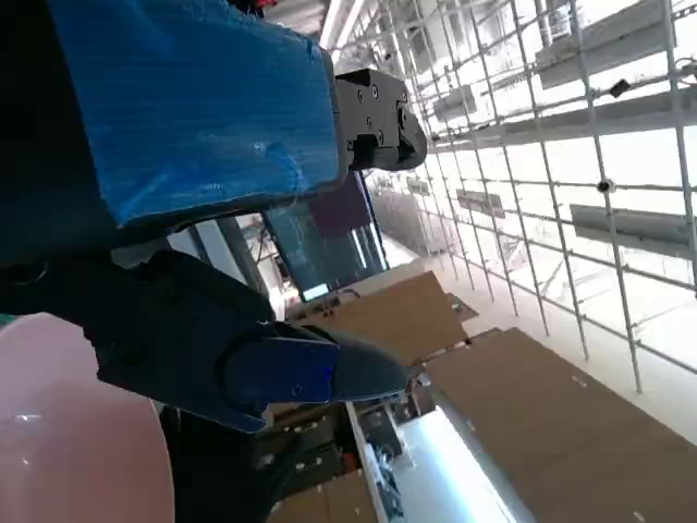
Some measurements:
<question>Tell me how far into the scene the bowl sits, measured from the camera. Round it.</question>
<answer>27cm</answer>
